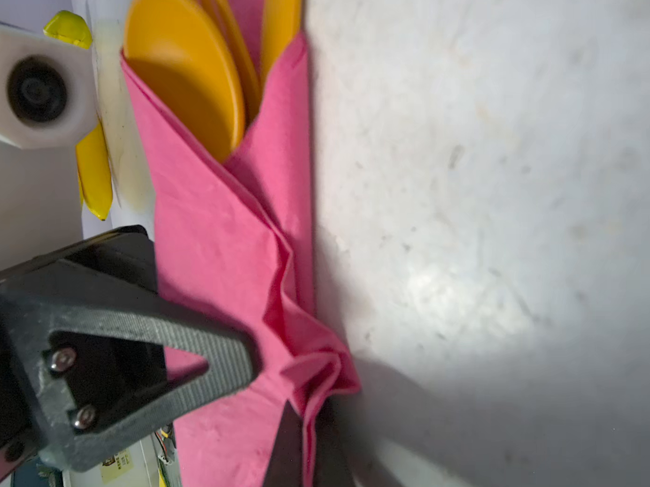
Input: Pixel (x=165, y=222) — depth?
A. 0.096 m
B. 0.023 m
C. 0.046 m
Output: A
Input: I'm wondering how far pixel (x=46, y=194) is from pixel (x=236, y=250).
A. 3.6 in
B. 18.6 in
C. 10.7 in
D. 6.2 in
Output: A
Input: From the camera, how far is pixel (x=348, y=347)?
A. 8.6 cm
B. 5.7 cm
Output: A
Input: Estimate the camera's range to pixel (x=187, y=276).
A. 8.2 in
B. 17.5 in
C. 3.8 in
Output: C
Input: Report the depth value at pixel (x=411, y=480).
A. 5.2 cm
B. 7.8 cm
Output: B
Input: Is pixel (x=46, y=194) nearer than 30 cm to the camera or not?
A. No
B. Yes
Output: B
